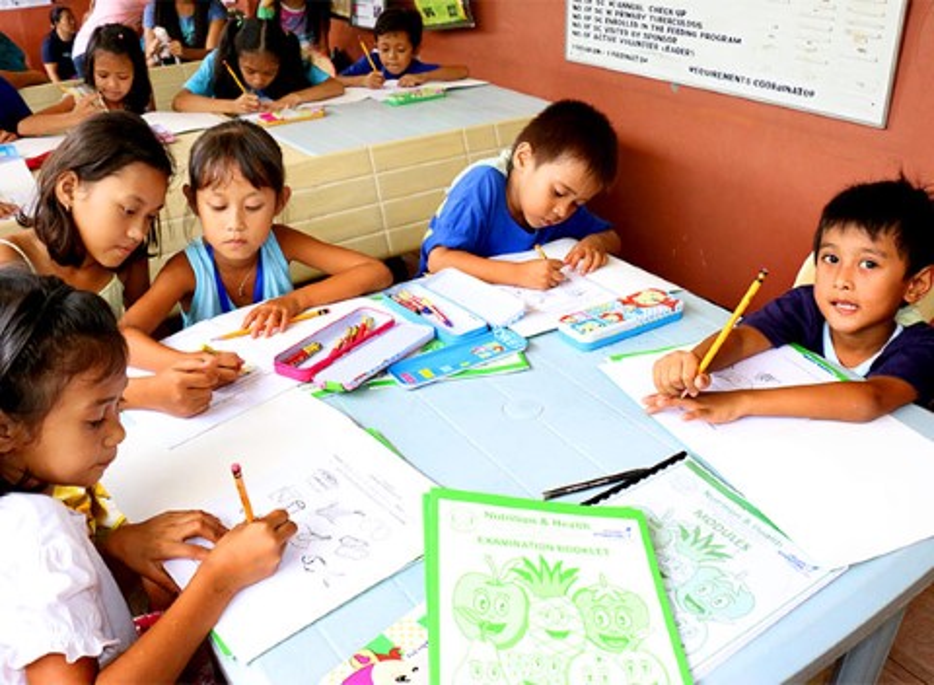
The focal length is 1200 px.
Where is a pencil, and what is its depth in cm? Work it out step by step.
Location: (294, 320)
Opposite edges: (213, 339), (329, 310)
Apparent size = √((329 − 213)² + (339 − 310)²) = 120 px
Real size ≈ 17.1 cm
Depth = focal length × real size ÷ apparent size = 1200 × 17.1 ÷ 120 = 171.0 cm
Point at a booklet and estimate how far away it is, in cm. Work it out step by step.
Location: (718, 561)
Opposite edges: (656, 473), (765, 627)
Apparent size = √((765 − 656)² + (627 − 473)²) = 189 px
Real size ≈ 19.1 cm
Depth = focal length × real size ÷ apparent size = 1200 × 19.1 ÷ 189 = 121.3 cm
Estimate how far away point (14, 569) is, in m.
1.146
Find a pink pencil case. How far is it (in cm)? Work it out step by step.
Location: (331, 343)
Opposite edges: (277, 372), (388, 314)
Apparent size = √((388 − 277)² + (372 − 314)²) = 125 px
Real size ≈ 16.8 cm
Depth = focal length × real size ÷ apparent size = 1200 × 16.8 ÷ 125 = 161.3 cm
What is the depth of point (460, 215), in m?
2.037
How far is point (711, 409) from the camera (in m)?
1.418
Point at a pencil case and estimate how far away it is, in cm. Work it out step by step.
Location: (456, 357)
Opposite edges: (392, 376), (522, 337)
Apparent size = √((522 − 392)² + (376 − 337)²) = 136 px
Real size ≈ 17.9 cm
Depth = focal length × real size ÷ apparent size = 1200 × 17.9 ÷ 136 = 157.9 cm
